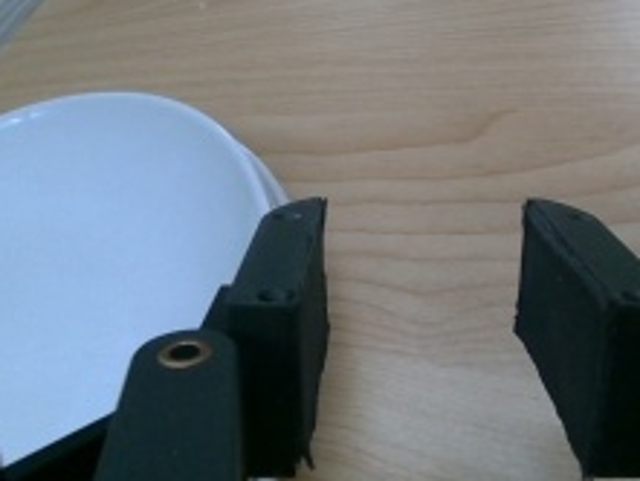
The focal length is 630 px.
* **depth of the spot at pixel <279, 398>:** 7.8 centimeters
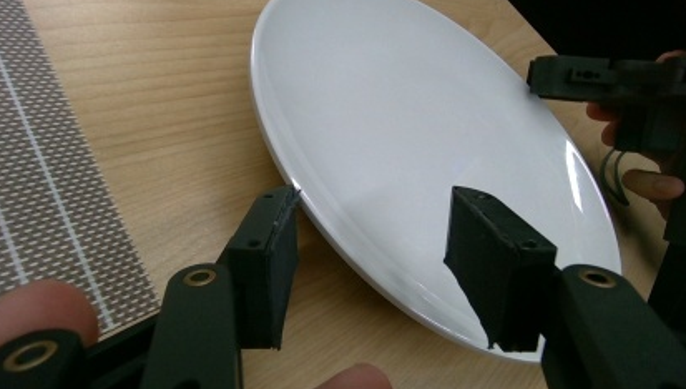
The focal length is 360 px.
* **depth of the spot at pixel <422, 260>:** 14.0 centimeters
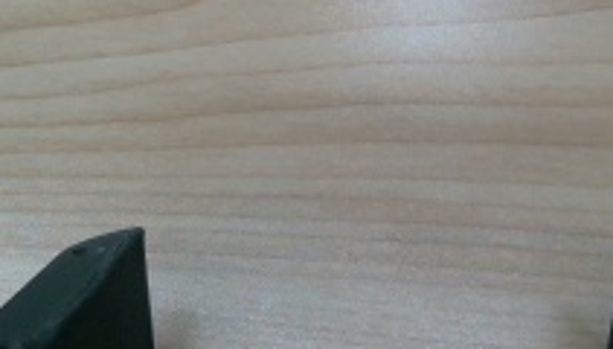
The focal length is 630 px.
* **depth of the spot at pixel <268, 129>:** 12.8 centimeters
